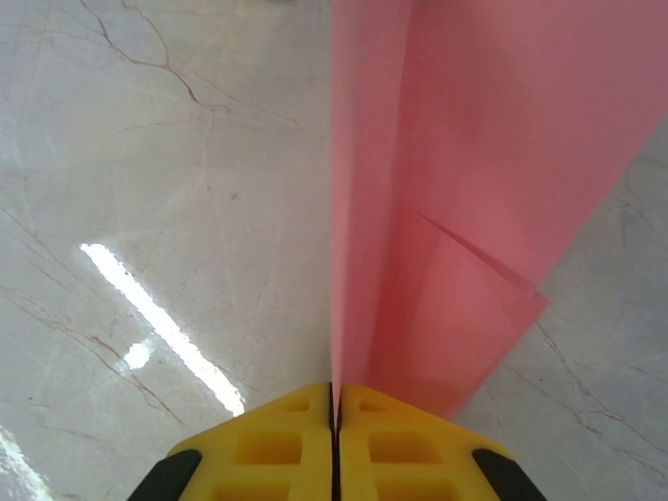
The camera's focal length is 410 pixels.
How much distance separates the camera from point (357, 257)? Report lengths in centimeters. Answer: 10.0
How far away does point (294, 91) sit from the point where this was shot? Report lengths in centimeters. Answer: 10.1
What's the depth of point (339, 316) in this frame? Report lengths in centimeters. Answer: 10.1
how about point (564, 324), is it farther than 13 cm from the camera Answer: No
